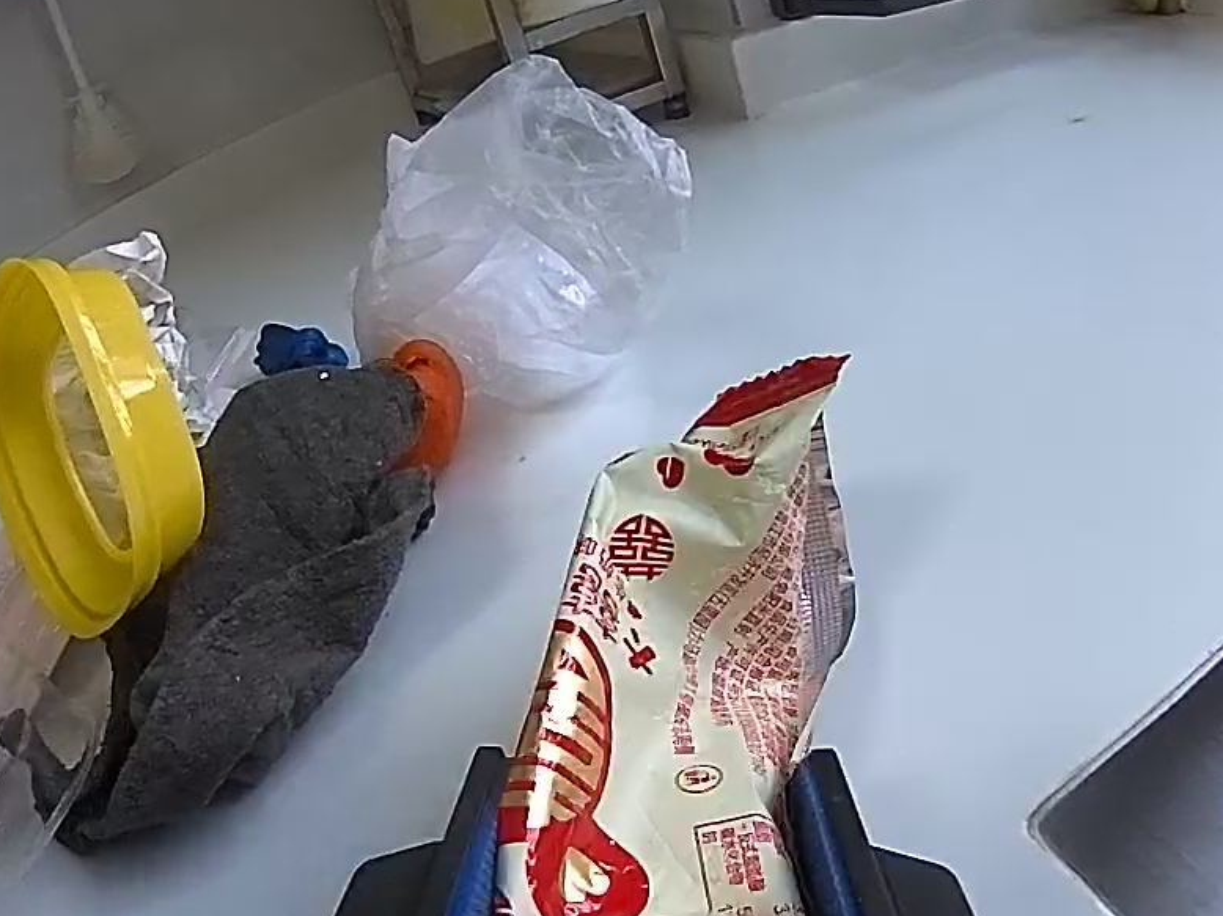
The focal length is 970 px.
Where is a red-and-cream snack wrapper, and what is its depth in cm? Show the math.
Location: (694, 682)
Endpoints: (531, 693), (810, 735)
Size in the image = √((810 - 531)² + (735 - 693)²) = 282 px
Physical size ≈ 3.7 cm
Distance = focal length × physical size / size in the image = 970 × 3.7 / 282 = 12.7 cm
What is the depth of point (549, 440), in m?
0.241
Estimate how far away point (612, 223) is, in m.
0.186
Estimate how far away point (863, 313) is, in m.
0.253
